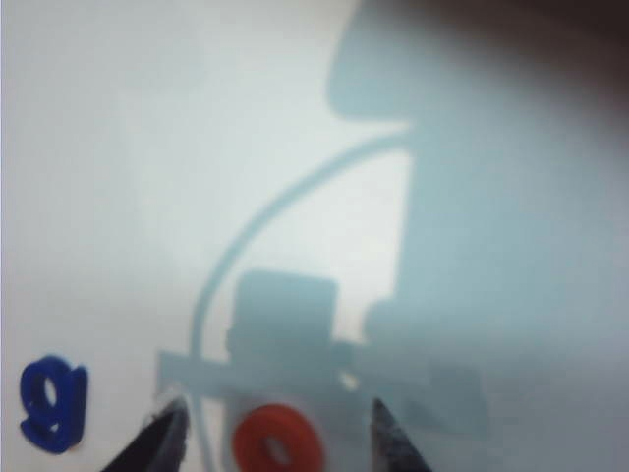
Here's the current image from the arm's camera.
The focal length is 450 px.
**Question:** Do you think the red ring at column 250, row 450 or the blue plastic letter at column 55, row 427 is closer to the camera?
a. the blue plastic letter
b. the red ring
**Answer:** b.

